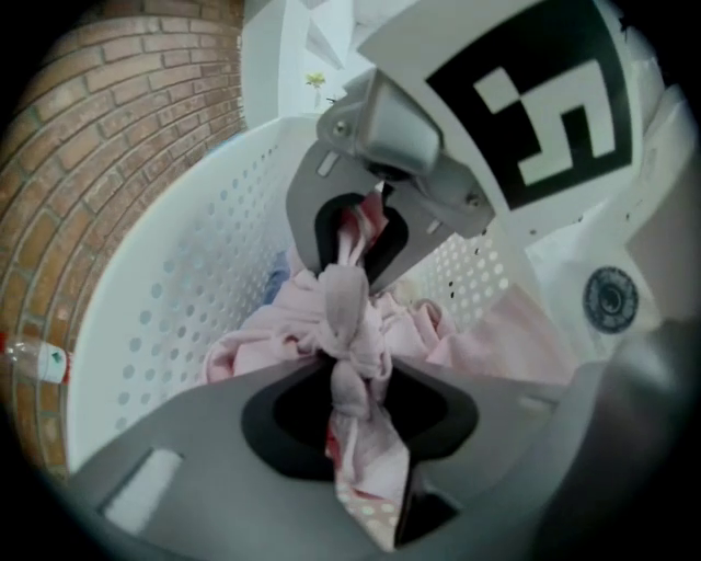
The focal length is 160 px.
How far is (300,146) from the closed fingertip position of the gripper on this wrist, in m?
0.25

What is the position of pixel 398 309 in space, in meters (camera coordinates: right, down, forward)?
(0.037, 0.029, 0.131)

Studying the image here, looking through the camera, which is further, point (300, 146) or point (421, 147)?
point (300, 146)

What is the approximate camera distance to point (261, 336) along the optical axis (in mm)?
99

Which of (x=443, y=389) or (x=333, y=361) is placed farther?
(x=333, y=361)

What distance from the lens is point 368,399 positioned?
0.254 ft

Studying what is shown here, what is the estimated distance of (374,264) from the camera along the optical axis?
5.22 inches

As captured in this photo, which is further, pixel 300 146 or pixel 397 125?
pixel 300 146

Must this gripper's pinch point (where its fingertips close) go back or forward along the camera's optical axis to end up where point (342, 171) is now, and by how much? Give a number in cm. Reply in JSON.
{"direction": "back", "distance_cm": 3.4}

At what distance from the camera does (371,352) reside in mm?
84

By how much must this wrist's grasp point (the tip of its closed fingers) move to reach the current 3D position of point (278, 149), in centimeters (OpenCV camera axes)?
(-9.2, -19.6, 4.4)

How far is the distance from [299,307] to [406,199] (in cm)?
9.7

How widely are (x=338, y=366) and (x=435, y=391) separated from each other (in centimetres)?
4.9

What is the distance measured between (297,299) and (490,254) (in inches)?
8.14

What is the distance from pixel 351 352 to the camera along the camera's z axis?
8.5 cm

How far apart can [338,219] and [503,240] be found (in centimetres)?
17.7

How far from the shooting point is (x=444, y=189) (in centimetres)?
6.3

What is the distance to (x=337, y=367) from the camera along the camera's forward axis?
8.1cm

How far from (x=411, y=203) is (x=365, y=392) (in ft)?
0.35

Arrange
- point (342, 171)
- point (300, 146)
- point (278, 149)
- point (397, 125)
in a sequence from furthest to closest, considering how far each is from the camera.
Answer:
point (300, 146)
point (278, 149)
point (342, 171)
point (397, 125)

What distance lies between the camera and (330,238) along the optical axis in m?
0.12

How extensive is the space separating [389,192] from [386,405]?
12.0 centimetres

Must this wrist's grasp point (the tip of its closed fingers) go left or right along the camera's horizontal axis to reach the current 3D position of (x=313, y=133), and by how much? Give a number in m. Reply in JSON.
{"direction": "left", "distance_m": 0.062}

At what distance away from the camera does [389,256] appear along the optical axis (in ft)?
0.40

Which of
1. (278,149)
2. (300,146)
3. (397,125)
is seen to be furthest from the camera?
(300,146)

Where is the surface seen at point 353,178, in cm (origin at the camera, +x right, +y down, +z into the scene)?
(0.1, -4.9, 7.8)

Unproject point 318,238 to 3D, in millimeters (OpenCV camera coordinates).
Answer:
(-24, -25, 114)
